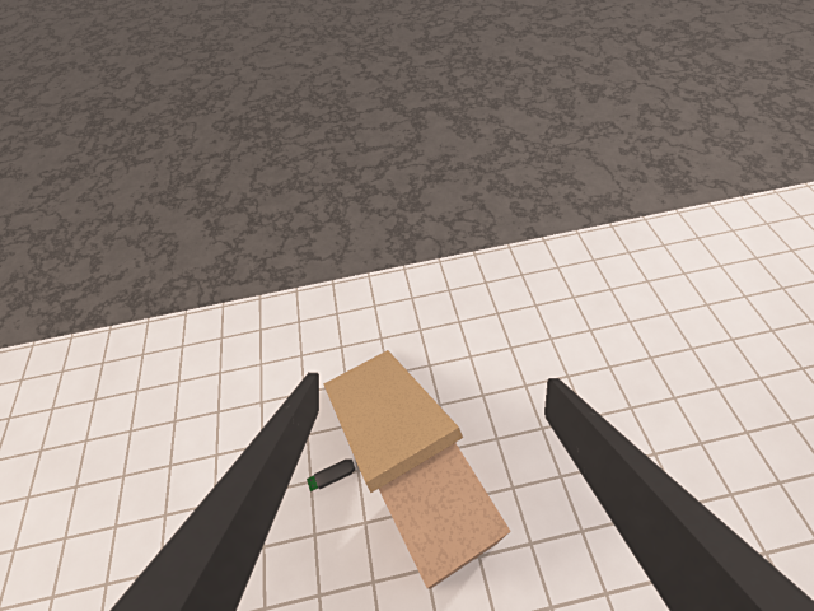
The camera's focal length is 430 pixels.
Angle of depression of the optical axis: 56 deg
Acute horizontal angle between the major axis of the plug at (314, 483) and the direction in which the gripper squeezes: 25 deg
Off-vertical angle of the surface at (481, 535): 90 deg
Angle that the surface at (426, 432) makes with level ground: 36 deg
